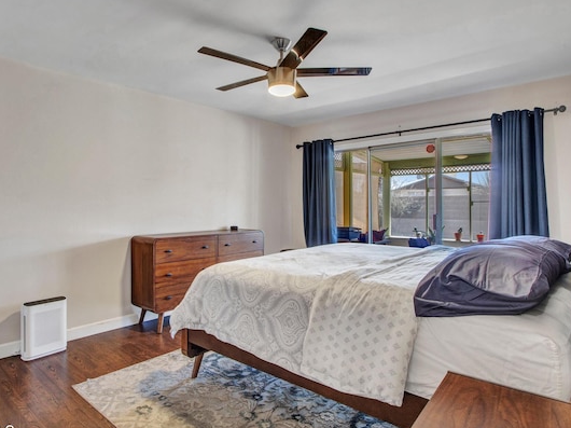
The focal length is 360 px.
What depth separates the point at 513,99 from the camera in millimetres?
3724

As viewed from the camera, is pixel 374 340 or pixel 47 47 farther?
pixel 47 47

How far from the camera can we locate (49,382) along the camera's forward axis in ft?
8.16

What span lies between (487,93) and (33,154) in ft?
14.6

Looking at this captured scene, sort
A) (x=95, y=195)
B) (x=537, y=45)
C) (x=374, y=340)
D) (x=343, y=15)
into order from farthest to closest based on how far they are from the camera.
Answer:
(x=95, y=195) > (x=537, y=45) > (x=343, y=15) > (x=374, y=340)

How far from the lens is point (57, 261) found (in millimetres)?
3210

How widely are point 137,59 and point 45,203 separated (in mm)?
1492

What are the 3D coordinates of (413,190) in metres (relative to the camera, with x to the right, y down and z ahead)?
(1.64, -0.31, 4.73)

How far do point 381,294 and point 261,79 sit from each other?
174cm

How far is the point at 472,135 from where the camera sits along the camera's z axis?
408cm

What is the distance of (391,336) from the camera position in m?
1.59

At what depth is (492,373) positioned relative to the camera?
1422 millimetres

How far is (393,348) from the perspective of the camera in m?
1.57

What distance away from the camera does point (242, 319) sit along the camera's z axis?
6.99ft

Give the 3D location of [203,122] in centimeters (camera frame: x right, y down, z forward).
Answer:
(-101, -112, 434)

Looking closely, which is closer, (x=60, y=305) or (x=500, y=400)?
(x=500, y=400)

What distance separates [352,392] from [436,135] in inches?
133

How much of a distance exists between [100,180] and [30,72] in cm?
108

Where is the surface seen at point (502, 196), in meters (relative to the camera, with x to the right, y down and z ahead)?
(2.13, -0.18, 3.65)

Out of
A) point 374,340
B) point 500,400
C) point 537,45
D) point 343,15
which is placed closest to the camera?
point 500,400

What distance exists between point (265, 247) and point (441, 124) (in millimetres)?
2786

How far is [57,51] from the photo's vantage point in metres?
2.72

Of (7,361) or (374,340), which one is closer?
(374,340)
